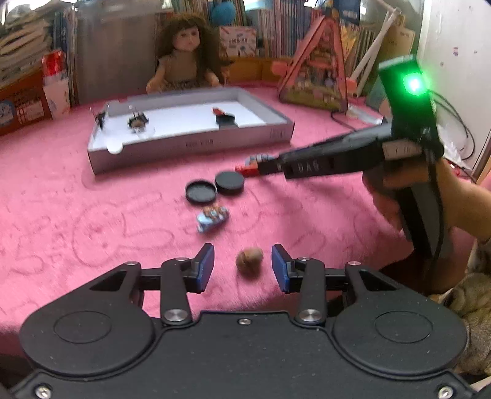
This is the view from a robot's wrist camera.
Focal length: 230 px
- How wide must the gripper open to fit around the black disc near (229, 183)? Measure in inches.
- 1.2 in
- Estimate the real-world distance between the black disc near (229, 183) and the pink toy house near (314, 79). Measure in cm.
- 41.7 cm
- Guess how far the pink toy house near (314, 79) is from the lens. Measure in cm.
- 49.9 cm
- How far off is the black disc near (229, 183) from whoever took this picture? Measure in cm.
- 24.7 cm
